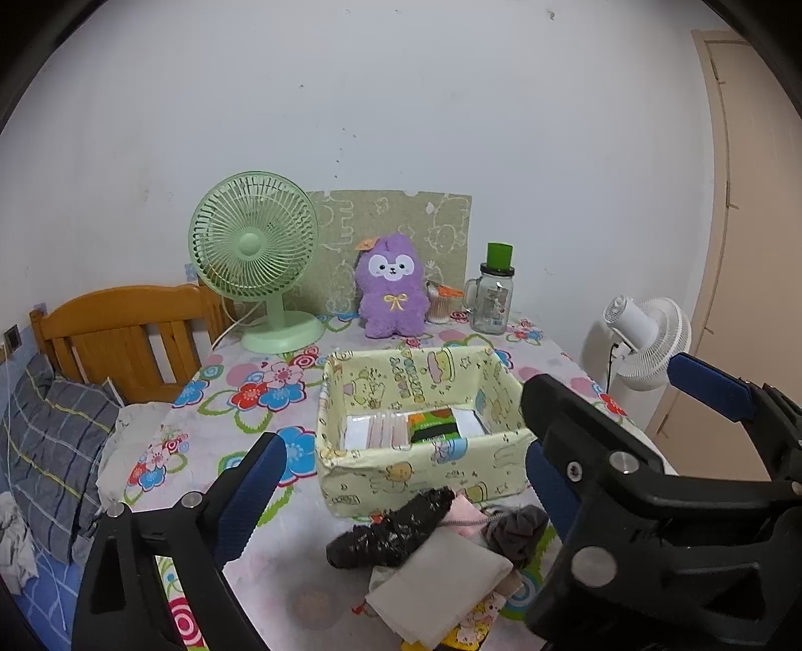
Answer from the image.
**Where, left or right, would the green desk fan be in a top-bottom flipped copy of the picture?**
left

**Adding atmospheric haze in post, where far objects fade toward gray, which of the green desk fan or the purple plush toy would fade more toward gray?**
the purple plush toy

**If the camera fired its flash, would the purple plush toy catch more of that light than the green desk fan?**
no

**Which direction, left or right, would a camera pan that heads away from the green desk fan?**
right

